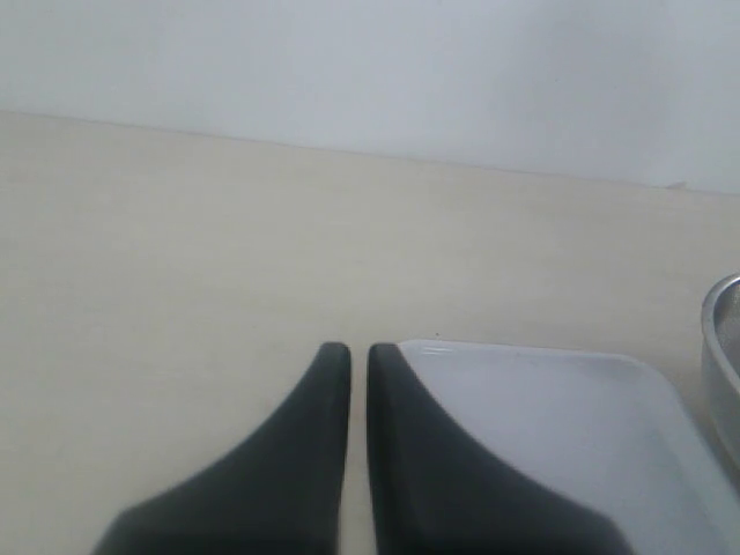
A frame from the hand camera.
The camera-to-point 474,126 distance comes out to 67.9 cm.
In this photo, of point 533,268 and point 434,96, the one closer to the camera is point 533,268.
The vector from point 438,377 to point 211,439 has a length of 15.2 cm.
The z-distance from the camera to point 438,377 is 38.7 cm.
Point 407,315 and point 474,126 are 32.3 cm apart.
